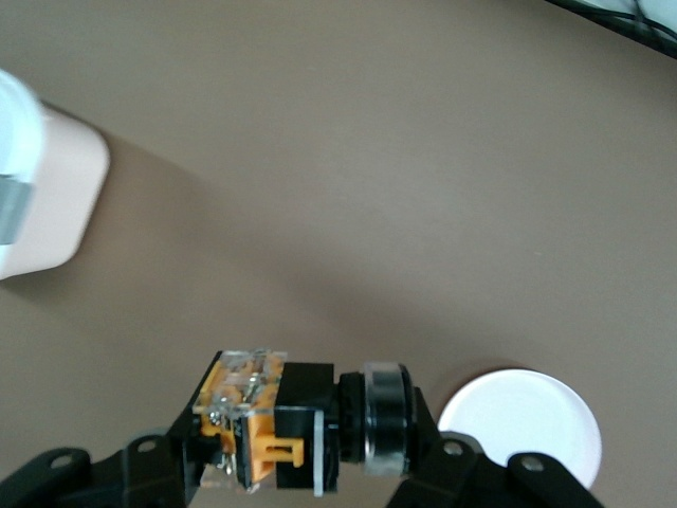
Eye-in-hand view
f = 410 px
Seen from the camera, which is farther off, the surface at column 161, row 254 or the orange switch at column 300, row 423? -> The surface at column 161, row 254.
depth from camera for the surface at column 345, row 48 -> 498 mm.
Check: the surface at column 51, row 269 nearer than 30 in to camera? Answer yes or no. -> Yes.
